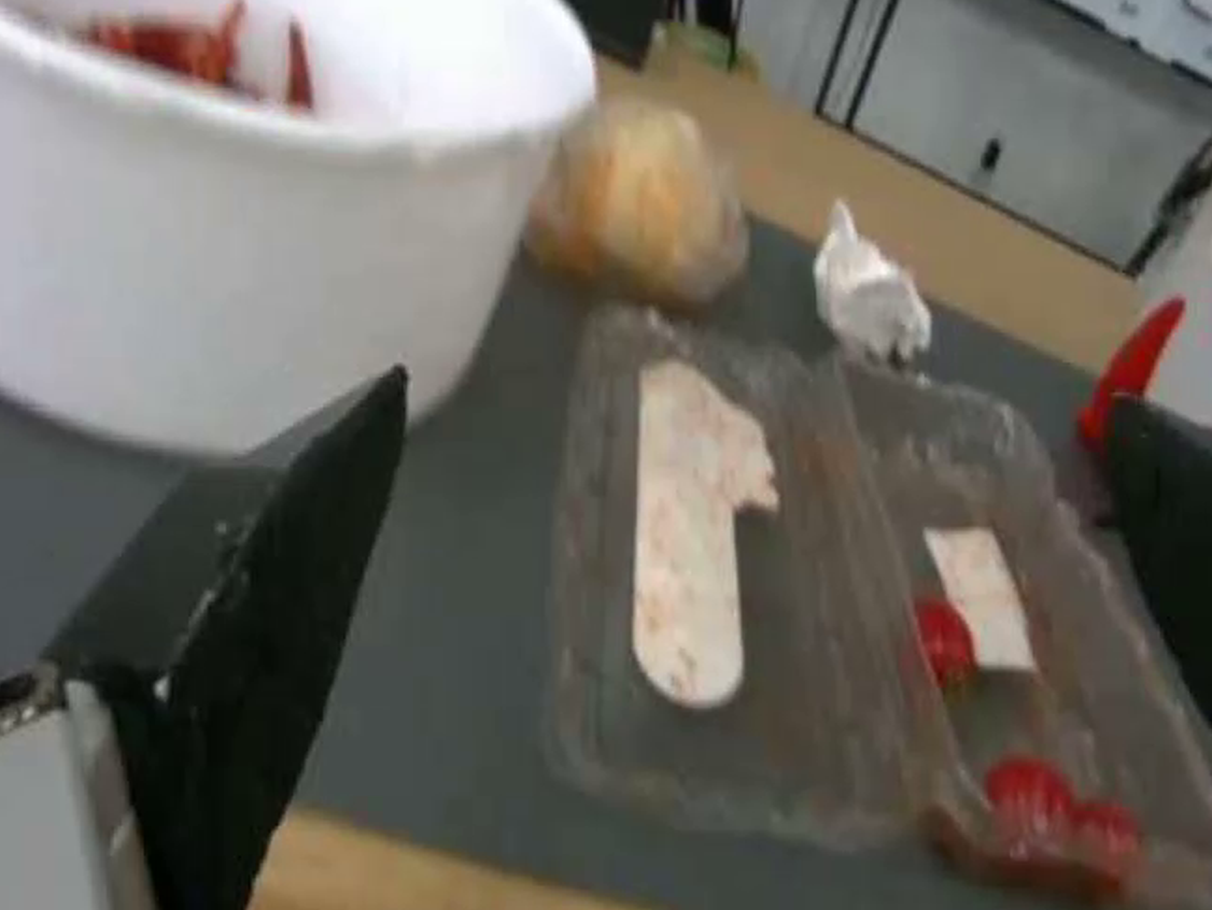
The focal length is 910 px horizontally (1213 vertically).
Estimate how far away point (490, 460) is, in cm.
31.2
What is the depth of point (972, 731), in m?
0.310
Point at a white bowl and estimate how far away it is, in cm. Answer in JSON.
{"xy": [174, 266], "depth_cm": 21.5}
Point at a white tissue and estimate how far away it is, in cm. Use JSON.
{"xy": [871, 303], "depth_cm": 45.8}
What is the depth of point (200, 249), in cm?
21.4
